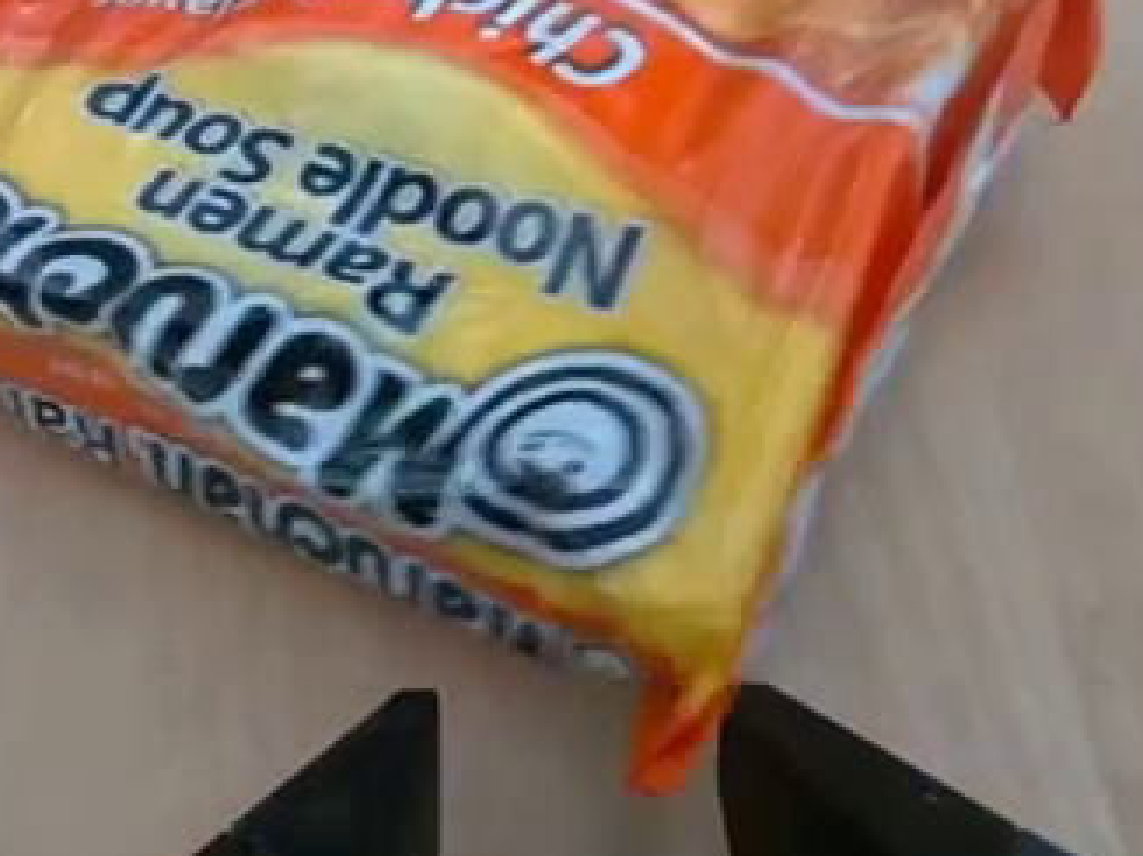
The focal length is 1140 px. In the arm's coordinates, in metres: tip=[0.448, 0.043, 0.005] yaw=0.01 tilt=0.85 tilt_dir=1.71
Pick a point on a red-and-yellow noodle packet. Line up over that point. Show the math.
Red-and-yellow noodle packet: at (410, 211)
Spot straight below the gripper: (583, 762)
Gap right in the image ≈ -0.013 m
Gap up in the image ≈ 0.046 m
Image right, in the arm's axes = (cos(yaw), sin(yaw)) = (cos(0.01), sin(0.01)) = (1.000, 0.010)
Image up, in the arm's axes = (-sin(yaw), cos(yaw)) = (-0.010, 1.000)
Move = gap right · image right + gap up · image up = -0.013 · (1.000, 0.010) + 0.046 · (-0.010, 1.000) = (-0.013, 0.046) m
New position = tip + move = (0.448, 0.043) + (-0.013, 0.046) = (0.435, 0.089) m
Length of the move = √((-0.013)² + 0.046²) = 0.048 m
Lined up before moving (within 0.02 m)? 0.048 ≥ 0.02, so no
